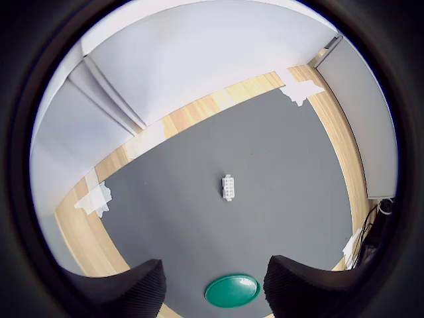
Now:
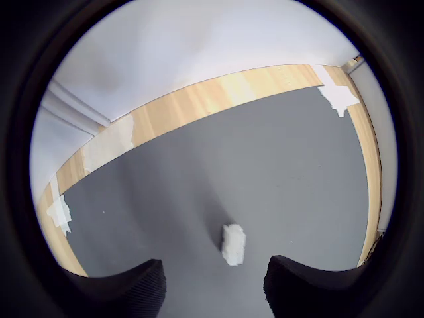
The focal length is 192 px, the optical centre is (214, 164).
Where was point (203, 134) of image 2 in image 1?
[206, 129]
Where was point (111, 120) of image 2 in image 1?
[147, 125]
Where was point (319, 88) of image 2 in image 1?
[281, 88]
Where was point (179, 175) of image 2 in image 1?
[195, 152]
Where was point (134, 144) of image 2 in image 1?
[165, 138]
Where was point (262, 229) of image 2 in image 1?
[247, 181]
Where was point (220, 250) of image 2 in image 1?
[221, 195]
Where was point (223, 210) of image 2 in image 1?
[221, 170]
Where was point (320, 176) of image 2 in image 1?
[283, 147]
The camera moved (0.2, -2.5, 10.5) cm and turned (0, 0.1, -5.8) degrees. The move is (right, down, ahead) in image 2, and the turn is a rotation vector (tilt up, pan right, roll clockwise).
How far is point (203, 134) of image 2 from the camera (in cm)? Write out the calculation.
Same point in image 1: (206, 129)
Lens distortion: small
Corrected for the turn = (206, 129) rotated by (0, -0.1, 5.8) degrees = (209, 128)
Disparity in x = 209 - 203 = 6 px, too small to triangulate
Estimated depth ~ 13.9 cm
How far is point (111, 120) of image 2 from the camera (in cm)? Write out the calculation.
Same point in image 1: (147, 125)
Lens distortion: too large to triangulate
Estimated depth ~ 13.0 cm
